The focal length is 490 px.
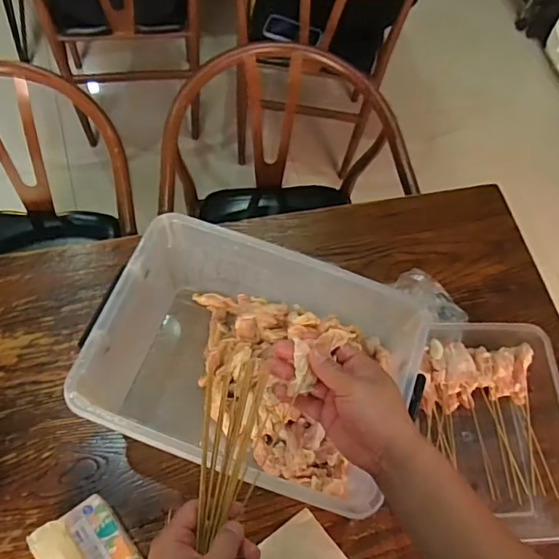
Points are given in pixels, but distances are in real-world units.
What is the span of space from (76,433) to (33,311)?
8.57 inches

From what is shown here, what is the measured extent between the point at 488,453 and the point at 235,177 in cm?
133.6

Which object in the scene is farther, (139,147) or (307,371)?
(139,147)

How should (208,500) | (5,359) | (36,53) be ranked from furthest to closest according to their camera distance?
(36,53), (5,359), (208,500)

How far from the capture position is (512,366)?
0.75 meters

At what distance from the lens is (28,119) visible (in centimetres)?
110.9

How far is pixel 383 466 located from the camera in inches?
16.40

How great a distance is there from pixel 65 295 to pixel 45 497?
1.047 feet

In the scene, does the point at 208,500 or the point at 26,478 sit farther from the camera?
the point at 26,478

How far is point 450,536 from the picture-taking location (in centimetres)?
37.7

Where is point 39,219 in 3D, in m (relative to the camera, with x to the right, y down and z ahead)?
(-0.576, -0.130, 1.220)

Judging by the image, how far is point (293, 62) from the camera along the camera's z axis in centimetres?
115.6

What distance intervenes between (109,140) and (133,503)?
0.70 meters

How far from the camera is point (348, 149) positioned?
185.9 centimetres

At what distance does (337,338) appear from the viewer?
19.21 inches

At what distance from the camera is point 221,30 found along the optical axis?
2256 mm

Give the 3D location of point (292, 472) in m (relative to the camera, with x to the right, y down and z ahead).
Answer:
(0.019, 0.272, 0.652)

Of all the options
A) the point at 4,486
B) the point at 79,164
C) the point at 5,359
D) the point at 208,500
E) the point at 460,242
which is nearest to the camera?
the point at 208,500

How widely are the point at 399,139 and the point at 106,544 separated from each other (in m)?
0.94

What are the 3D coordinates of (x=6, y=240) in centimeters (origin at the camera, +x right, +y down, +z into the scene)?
(-65.0, -8.2, 120.1)

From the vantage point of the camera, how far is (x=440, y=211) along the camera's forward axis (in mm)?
944

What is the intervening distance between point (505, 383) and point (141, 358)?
0.56m
